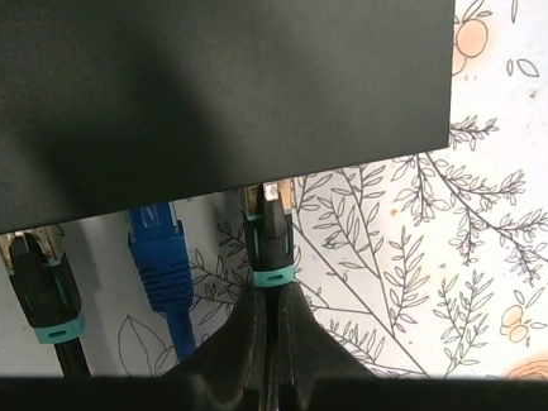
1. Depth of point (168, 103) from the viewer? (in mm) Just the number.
95
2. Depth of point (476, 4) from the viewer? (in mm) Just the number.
134
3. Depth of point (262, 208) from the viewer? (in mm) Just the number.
121
